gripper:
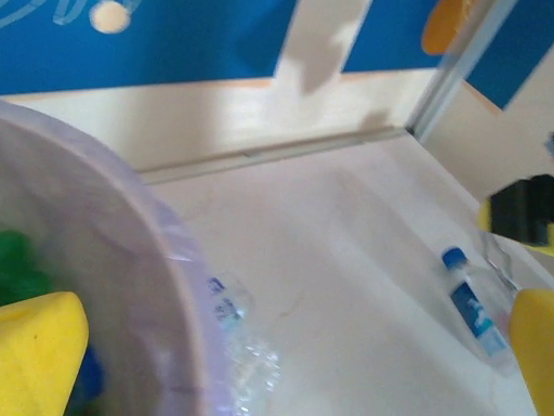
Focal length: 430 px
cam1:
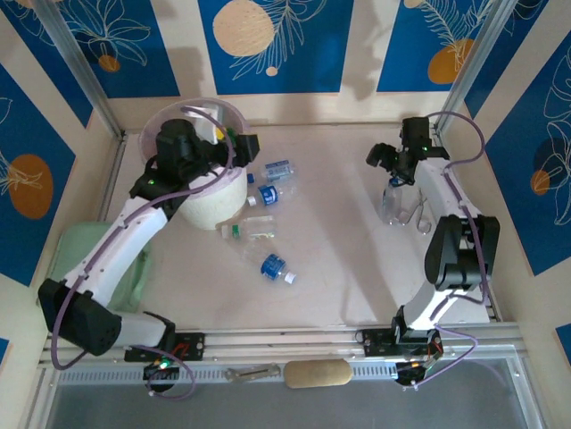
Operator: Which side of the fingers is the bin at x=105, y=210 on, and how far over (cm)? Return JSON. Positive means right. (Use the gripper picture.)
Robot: {"right_cm": -7.9}
